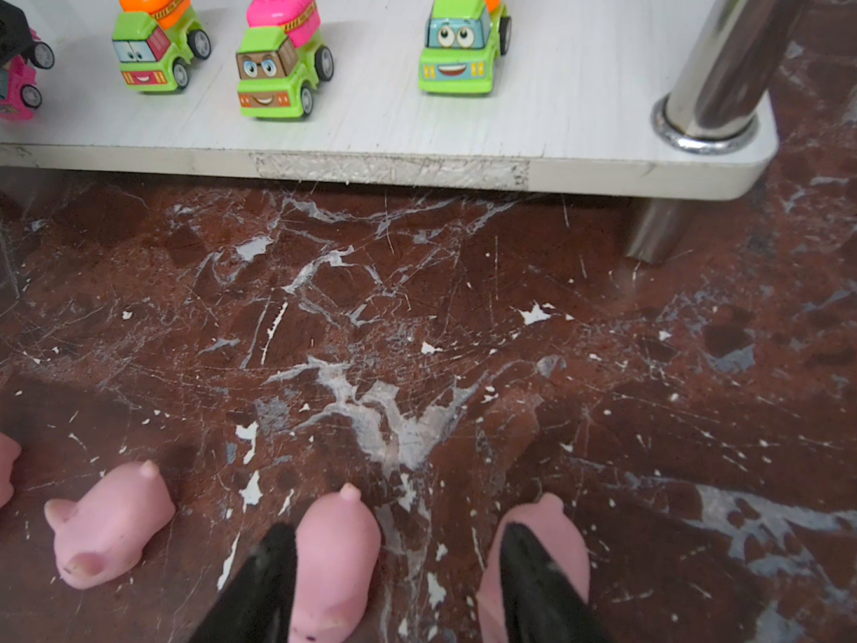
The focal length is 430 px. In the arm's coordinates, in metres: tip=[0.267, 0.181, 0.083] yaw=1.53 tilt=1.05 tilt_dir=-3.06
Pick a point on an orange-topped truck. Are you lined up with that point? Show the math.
Orange-topped truck: at (160, 35)
Going straight down, the gripper lands at: (433, 562)
Error right in the image ≈ -0.104 m
Error up in the image ≈ 0.202 m
Image right, in the arm's axes = (cos(yaw), sin(yaw)) = (cos(1.53), sin(1.53)) = (0.041, 0.999)
Image up, in the arm's axes = (-sin(yaw), cos(yaw)) = (-0.999, 0.041)
Move = error right × image right + error up × image up = -0.104 × (0.041, 0.999) + 0.202 × (-0.999, 0.041) = (-0.206, -0.096) m
Goal = tip + move = (0.267, 0.181) + (-0.206, -0.096) = (0.061, 0.085) m
Length of the move = √((-0.206)² + (-0.096)²) = 0.227 m
Lined up (within 0.02 m)? 0.227 ≥ 0.02, so no
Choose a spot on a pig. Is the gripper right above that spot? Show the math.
Pig: at (105, 526)
Going straight down, the gripper lands at: (433, 562)
Error right in the image ≈ -0.120 m
Error up in the image ≈ 0.012 m
Image right, in the arm's axes = (cos(yaw), sin(yaw)) = (cos(1.53), sin(1.53)) = (0.041, 0.999)
Image up, in the arm's axes = (-sin(yaw), cos(yaw)) = (-0.999, 0.041)
Move = error right × image right + error up × image up = -0.120 × (0.041, 0.999) + 0.012 × (-0.999, 0.041) = (-0.017, -0.119) m
Goal = tip + move = (0.267, 0.181) + (-0.017, -0.119) = (0.250, 0.062) m
Length of the move = √((-0.017)² + (-0.119)²) = 0.120 m
Lined up (within 0.02 m)? 0.120 ≥ 0.02, so no
